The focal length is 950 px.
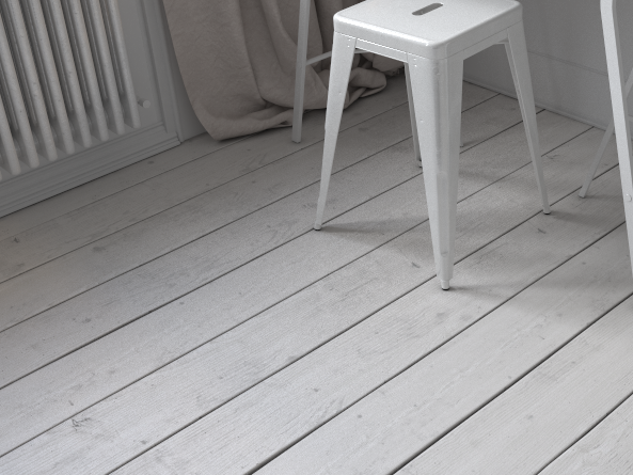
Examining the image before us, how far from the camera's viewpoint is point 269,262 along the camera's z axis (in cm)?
217

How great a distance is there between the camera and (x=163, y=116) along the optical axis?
267 cm

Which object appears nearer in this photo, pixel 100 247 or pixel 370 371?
pixel 370 371

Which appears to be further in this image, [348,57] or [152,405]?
[348,57]

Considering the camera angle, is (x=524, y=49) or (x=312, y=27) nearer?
(x=524, y=49)

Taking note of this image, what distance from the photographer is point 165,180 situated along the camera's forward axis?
253 centimetres

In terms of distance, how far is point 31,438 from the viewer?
1.76 m

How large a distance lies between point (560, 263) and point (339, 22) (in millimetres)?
714

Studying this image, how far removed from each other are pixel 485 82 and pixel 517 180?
0.60m

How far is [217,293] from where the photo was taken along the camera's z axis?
2.09m

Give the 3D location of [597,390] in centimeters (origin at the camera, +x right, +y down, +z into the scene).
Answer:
(52, 28, 172)

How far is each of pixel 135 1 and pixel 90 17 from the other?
0.65 feet

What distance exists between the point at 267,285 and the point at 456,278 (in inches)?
16.3

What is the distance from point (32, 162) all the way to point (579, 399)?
1.40 m

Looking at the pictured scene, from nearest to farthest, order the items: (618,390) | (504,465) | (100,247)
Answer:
(504,465)
(618,390)
(100,247)

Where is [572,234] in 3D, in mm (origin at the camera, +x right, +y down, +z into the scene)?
(594, -7, 2162)

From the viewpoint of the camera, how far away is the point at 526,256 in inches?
82.7

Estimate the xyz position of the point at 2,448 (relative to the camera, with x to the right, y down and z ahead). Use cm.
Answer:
(-56, 37, 174)

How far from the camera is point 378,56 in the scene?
111 inches

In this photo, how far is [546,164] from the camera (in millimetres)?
2443

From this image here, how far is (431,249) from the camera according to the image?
216 centimetres

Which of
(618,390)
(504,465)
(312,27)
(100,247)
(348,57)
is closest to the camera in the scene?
(504,465)

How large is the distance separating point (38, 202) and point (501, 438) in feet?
4.63
